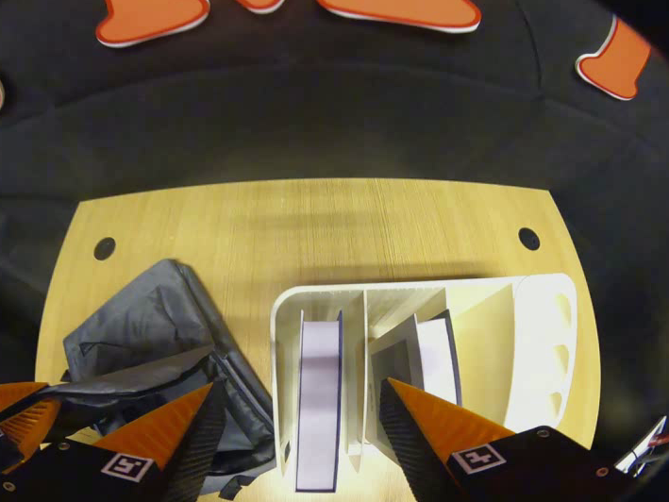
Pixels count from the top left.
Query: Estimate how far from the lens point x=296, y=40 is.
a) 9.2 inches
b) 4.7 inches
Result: a)
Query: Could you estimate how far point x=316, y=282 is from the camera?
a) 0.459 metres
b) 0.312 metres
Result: a)
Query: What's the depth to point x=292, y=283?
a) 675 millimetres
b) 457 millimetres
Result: b)
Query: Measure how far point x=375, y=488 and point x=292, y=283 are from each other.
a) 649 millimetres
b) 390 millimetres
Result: b)
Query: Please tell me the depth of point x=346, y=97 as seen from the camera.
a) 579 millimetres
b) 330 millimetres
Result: b)
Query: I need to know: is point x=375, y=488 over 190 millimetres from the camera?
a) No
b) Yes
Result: b)
